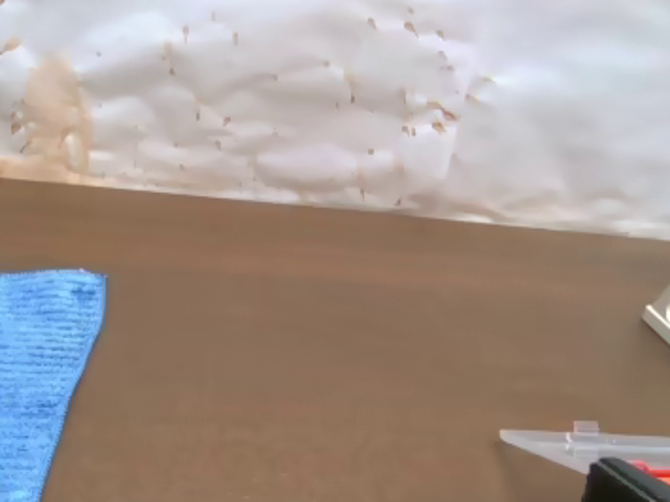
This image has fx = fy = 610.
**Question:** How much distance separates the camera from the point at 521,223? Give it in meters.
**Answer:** 0.698 m

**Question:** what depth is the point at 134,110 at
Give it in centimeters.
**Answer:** 56.3 cm

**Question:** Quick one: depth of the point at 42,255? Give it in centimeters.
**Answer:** 45.2 cm

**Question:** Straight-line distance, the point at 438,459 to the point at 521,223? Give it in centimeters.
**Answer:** 40.4 cm

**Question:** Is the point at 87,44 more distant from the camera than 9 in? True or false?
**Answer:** true

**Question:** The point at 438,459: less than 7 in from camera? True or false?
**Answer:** false

